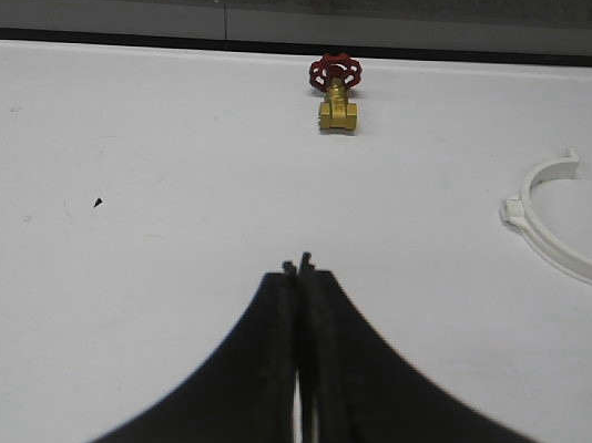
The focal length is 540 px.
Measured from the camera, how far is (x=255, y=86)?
1.795 feet

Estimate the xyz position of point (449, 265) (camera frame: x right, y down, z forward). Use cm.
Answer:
(11.5, 3.3, 41.3)

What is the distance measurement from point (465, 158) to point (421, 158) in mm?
40

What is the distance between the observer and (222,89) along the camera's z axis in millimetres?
541

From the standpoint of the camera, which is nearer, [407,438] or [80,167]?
[407,438]

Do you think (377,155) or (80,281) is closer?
(80,281)

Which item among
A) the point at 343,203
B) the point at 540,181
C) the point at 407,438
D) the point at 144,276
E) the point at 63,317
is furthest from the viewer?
the point at 540,181

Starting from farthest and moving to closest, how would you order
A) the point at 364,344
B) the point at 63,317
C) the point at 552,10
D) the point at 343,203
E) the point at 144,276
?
the point at 552,10, the point at 343,203, the point at 144,276, the point at 63,317, the point at 364,344

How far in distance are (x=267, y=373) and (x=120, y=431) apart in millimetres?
24

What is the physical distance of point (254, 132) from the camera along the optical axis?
500mm

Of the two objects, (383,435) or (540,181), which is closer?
(383,435)

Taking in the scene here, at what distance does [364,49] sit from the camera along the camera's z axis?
23.37 inches

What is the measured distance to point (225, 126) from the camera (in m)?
0.503

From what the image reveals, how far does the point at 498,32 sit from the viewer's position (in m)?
0.574

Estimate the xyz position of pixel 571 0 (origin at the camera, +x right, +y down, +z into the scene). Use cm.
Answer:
(27.7, -22.2, 53.7)

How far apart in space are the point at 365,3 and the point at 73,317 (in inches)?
15.80

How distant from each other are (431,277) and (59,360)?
257 millimetres

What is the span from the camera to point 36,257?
0.395 meters

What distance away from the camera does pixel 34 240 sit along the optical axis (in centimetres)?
40.4

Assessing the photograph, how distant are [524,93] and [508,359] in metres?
0.316

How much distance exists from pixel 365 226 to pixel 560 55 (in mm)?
349

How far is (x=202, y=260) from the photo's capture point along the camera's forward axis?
15.81 inches

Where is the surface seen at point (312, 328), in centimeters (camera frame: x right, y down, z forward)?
(0.3, 1.9, 9.8)
